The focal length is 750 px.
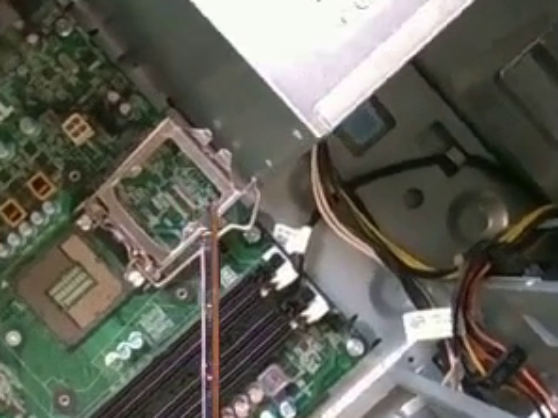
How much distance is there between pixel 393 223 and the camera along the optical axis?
1.223 ft

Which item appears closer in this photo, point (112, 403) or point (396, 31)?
point (396, 31)

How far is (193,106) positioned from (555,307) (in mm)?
162

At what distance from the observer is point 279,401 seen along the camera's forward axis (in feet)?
1.128

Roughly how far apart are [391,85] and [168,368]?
0.567 ft

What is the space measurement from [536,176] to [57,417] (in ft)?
0.805

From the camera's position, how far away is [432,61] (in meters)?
0.363

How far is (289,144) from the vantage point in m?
0.243

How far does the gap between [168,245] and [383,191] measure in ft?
0.353

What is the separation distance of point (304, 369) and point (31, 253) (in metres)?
0.140

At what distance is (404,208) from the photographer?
1.229 ft

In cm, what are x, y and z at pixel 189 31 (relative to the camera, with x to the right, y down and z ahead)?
(-2.9, -5.6, 23.9)

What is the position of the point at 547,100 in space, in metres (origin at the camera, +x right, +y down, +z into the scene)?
(0.075, -0.030, 0.228)

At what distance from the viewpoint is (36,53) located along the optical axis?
0.344m

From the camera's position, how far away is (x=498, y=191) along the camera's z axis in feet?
1.254

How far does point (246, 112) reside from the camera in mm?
258

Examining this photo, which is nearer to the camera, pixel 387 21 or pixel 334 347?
pixel 387 21

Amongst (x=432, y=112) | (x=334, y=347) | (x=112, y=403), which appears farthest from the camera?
(x=432, y=112)

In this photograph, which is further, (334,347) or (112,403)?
(334,347)

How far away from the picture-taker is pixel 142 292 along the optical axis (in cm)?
34.2

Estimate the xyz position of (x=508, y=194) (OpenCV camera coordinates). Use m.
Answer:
(0.109, -0.006, 0.383)

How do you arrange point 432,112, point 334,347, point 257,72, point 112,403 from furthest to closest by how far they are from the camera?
point 432,112
point 334,347
point 112,403
point 257,72
